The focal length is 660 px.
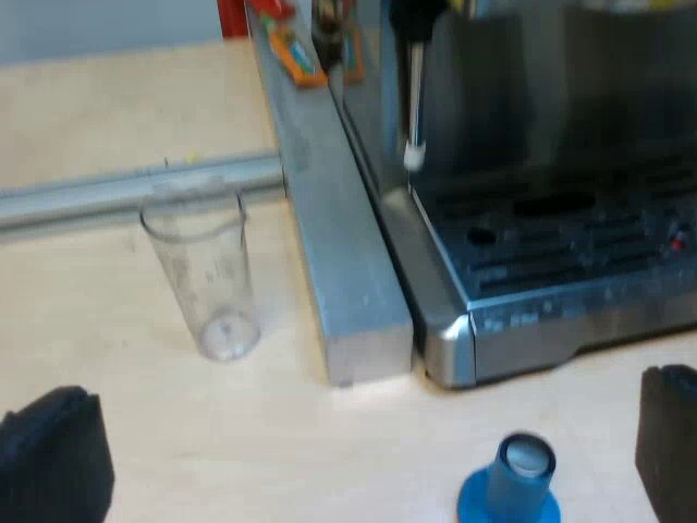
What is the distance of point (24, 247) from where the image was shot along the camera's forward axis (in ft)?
1.598

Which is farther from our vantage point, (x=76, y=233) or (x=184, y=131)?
(x=184, y=131)

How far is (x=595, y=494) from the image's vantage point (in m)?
0.351

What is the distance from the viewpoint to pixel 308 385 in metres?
0.400

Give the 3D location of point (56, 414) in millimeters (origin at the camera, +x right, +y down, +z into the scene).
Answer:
(-46, 21, 102)

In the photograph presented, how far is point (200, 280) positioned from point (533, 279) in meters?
0.186

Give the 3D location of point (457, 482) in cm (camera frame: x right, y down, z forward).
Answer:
(5.4, 11.0, 35.6)

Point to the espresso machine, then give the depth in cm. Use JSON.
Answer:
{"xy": [545, 218], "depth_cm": 41.7}

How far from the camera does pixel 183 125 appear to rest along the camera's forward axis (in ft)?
1.936

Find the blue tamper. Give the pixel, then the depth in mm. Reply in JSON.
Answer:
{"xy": [510, 485], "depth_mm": 293}

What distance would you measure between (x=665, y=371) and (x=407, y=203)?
32.8 cm

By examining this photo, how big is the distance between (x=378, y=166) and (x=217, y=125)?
0.701 feet

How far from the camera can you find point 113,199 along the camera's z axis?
0.487 metres

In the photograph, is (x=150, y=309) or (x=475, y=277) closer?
(x=475, y=277)

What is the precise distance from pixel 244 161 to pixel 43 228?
0.155 m

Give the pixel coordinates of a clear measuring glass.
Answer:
(207, 272)

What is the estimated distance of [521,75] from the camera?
404 millimetres

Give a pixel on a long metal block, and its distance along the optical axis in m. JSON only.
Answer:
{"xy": [332, 218], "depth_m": 0.429}

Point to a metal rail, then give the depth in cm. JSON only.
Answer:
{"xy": [120, 191], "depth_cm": 49.0}

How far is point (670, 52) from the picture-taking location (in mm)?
420

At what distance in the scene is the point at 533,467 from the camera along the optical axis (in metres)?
0.288

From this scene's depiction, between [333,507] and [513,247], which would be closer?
[333,507]
